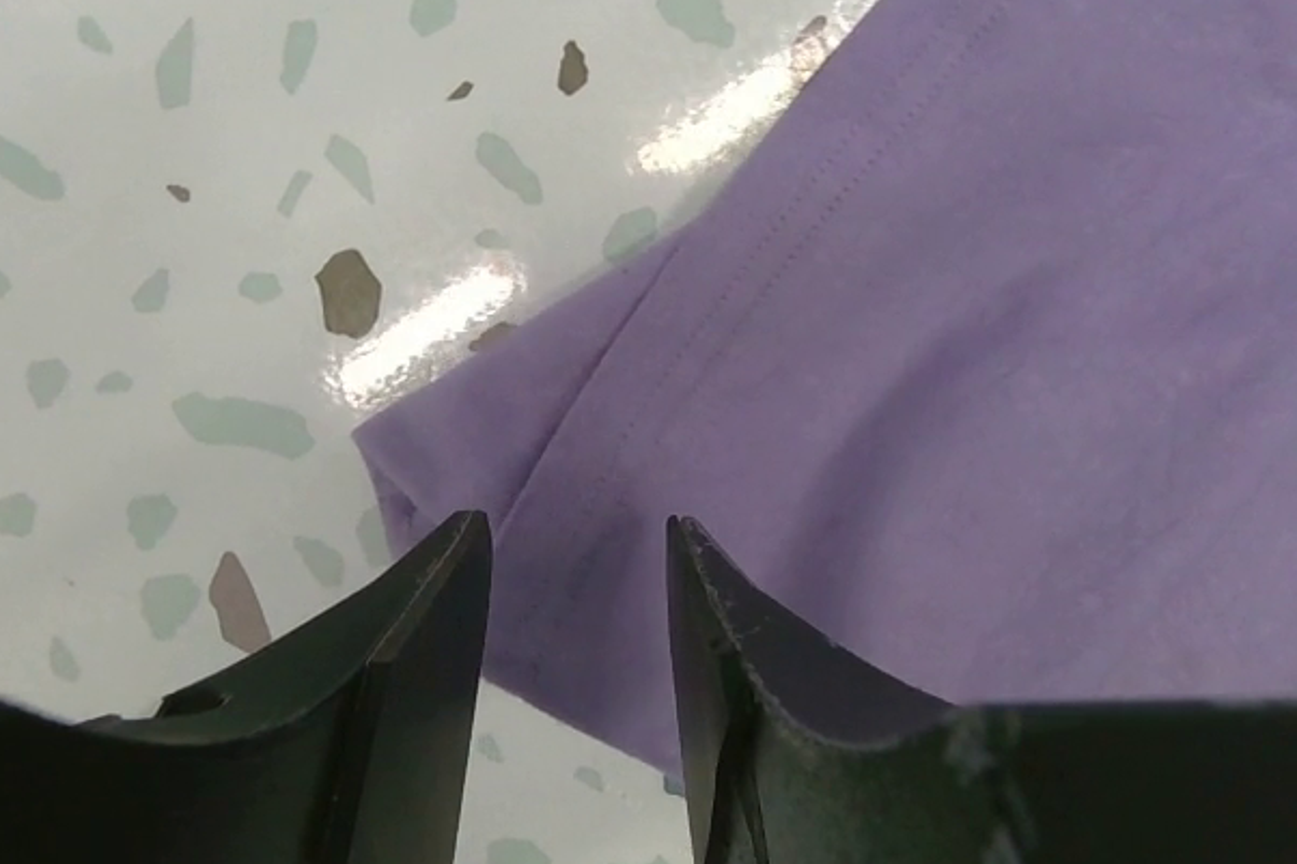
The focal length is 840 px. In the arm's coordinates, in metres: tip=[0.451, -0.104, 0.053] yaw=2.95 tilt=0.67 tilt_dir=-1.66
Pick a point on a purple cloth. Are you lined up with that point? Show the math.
Purple cloth: at (959, 367)
Going straight down, the gripper lands at: (591, 484)
Offset right in the picture ≈ 0.076 m
Offset up in the picture ≈ 0.025 m
Picture right, in the arm's axes = (cos(yaw), sin(yaw)) = (cos(2.95), sin(2.95)) = (-0.982, 0.190)
Picture up, in the arm's axes = (-sin(yaw), cos(yaw)) = (-0.190, -0.982)
Move = offset right × picture right + offset up × picture up = 0.076 × (-0.982, 0.190) + 0.025 × (-0.190, -0.982) = (-0.079, -0.010) m
New position = tip + move = (0.451, -0.104) + (-0.079, -0.010) = (0.372, -0.114) m
Length of the move = √((-0.079)² + (-0.010)²) = 0.080 m
Lined up (within 0.02 m)? 0.080 ≥ 0.02, so no
